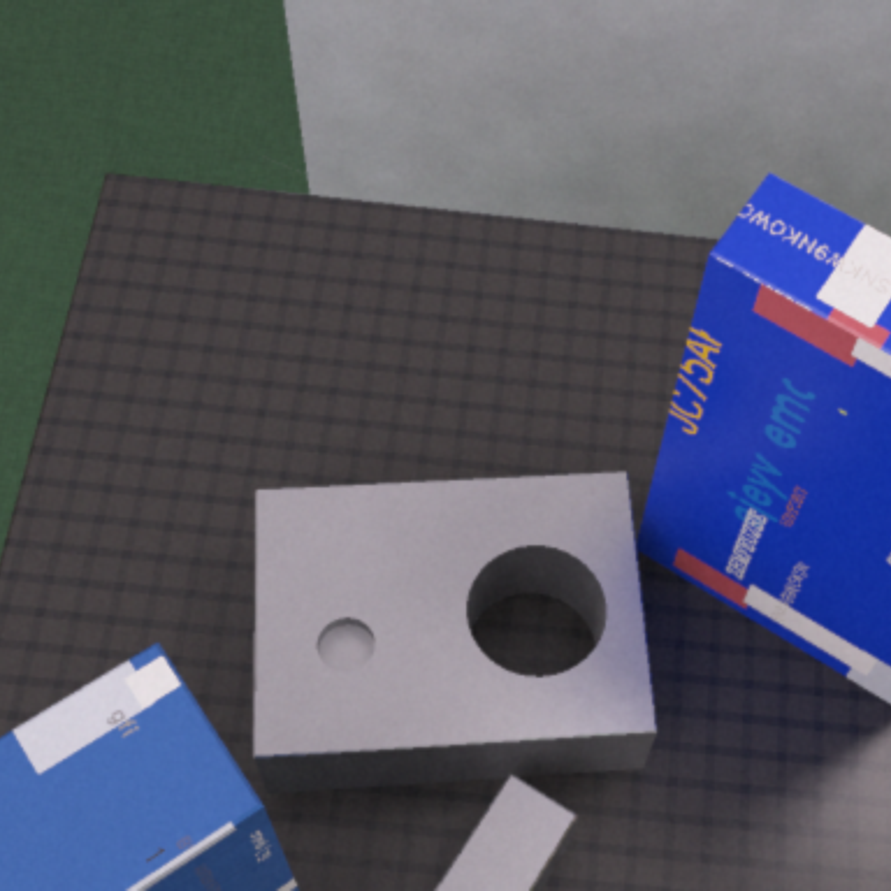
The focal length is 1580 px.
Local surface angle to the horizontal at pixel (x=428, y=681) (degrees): 0
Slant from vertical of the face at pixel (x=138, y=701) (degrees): 90
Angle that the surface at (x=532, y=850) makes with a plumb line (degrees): 90
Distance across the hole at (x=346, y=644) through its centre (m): 0.02
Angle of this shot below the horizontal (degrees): 63
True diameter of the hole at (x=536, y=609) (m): 0.04
